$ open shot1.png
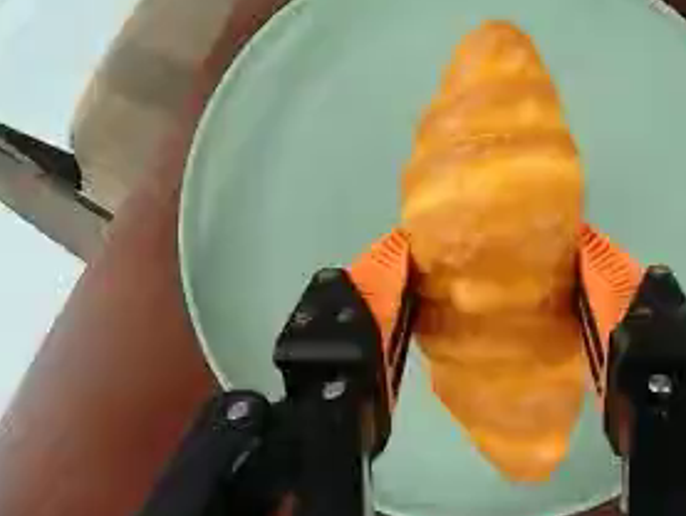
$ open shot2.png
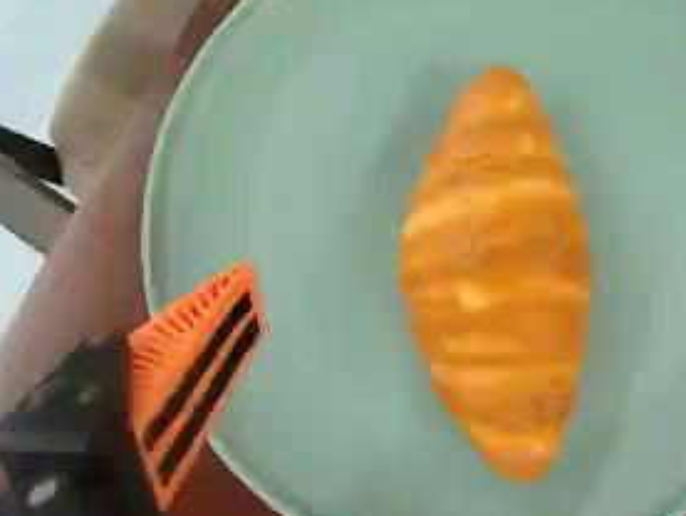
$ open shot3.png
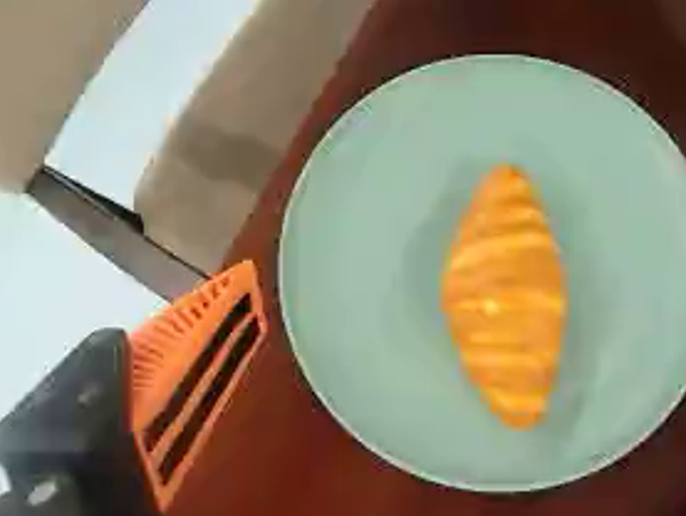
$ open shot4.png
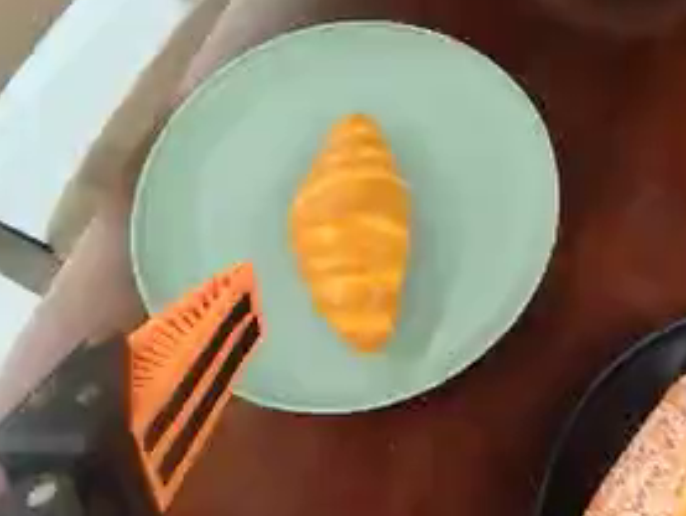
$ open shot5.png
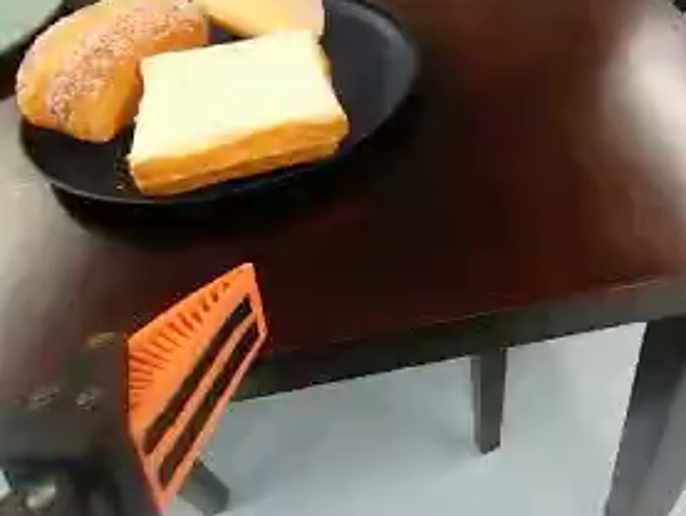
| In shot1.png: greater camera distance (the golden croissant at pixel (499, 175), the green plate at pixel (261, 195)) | The green plate. |
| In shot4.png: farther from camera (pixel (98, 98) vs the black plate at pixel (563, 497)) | Pixel (98, 98). |
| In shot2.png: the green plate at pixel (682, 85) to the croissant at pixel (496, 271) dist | 5 in. |
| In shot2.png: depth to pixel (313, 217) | 10 in. |
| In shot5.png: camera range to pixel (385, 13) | 18 in. |
